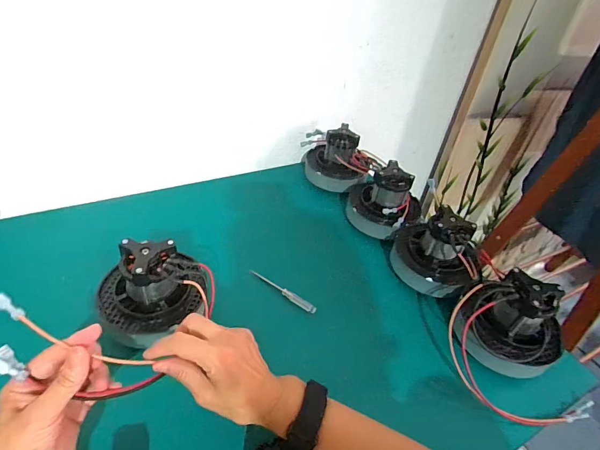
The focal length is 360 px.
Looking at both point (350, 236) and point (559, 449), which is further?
point (559, 449)

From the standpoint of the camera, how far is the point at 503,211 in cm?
123.0

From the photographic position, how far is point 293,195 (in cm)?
71.3

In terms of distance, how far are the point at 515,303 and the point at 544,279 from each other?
1.89 m

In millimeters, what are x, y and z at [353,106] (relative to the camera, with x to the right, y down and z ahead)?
(118, -259, 798)

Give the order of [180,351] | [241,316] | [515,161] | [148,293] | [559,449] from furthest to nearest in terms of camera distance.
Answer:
[559,449]
[515,161]
[241,316]
[148,293]
[180,351]

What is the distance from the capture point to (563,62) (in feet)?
3.10

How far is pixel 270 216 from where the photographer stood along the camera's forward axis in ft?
2.19

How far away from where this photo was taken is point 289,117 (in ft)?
2.48

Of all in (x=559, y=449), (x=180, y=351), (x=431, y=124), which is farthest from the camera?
(x=559, y=449)

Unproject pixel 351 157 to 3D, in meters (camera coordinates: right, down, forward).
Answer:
(0.097, -0.128, 0.693)

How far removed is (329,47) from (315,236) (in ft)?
1.16

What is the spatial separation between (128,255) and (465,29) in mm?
837

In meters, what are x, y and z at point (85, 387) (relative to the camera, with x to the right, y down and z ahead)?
(-0.189, 0.143, 0.320)

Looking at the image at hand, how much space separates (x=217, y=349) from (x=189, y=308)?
14.0 cm

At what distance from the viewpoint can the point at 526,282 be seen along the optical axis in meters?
0.45

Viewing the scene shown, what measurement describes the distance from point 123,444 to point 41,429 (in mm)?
112

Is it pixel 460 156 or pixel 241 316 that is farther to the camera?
pixel 460 156

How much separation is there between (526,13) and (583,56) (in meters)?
0.22

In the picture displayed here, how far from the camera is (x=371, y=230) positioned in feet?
2.07

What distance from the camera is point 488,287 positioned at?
45.1 centimetres

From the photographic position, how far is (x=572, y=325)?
100.7 cm

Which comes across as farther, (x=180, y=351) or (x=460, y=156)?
(x=460, y=156)
